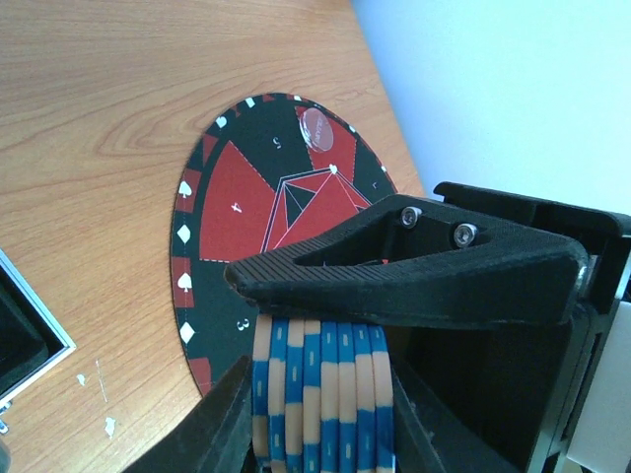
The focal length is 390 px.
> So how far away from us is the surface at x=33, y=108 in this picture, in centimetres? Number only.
26.7
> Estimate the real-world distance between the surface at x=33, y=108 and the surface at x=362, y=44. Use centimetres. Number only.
59.9
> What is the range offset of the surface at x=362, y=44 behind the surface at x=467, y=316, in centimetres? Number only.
63.2
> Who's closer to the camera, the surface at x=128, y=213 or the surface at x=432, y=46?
surface at x=128, y=213
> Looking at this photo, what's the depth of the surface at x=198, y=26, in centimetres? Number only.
40.6
